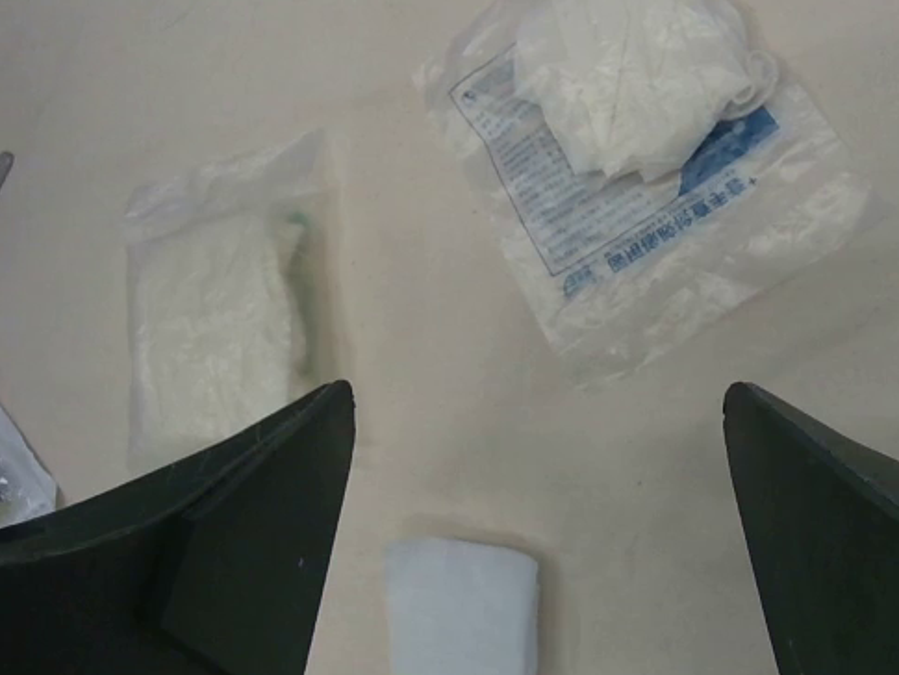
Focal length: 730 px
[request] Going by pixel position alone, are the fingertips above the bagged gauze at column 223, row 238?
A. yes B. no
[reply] B
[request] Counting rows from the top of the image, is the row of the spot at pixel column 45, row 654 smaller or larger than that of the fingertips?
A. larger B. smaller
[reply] A
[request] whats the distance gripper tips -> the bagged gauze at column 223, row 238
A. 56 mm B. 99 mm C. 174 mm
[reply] C
